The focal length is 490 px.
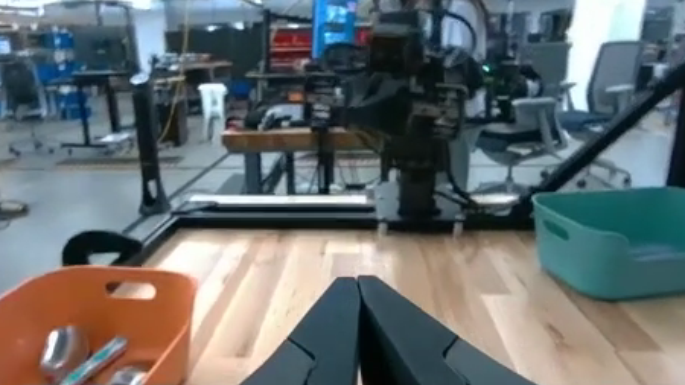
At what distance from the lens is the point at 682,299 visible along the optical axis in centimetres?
51.7

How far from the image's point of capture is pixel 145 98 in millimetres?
3432

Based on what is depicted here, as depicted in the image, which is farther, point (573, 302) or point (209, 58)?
point (209, 58)

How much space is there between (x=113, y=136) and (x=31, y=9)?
1.424 m

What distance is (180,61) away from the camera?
4896 millimetres

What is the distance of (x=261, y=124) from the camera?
188.0cm

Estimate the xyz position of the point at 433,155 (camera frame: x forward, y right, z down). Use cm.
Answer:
(70.2, 12.5, -5.1)

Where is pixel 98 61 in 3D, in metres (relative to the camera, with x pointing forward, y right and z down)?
(4.863, -2.458, -1.315)

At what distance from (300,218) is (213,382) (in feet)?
1.243

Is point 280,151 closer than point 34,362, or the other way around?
point 34,362

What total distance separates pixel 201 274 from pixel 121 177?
452.6 centimetres

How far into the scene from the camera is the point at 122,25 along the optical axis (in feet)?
15.804

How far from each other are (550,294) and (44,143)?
5895 millimetres

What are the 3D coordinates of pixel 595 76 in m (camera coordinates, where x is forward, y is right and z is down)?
(4.051, 2.004, -0.914)

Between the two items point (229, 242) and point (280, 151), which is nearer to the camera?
point (229, 242)

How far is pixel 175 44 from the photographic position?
4914 millimetres

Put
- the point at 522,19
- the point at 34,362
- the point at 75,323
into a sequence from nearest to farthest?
the point at 34,362
the point at 75,323
the point at 522,19

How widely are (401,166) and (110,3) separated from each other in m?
4.822

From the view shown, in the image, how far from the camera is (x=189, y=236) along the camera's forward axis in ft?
2.358

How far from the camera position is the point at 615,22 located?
14.667 feet

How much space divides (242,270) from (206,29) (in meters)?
4.745

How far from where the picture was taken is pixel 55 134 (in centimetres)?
532.9

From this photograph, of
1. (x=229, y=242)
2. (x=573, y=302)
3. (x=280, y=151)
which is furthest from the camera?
(x=280, y=151)
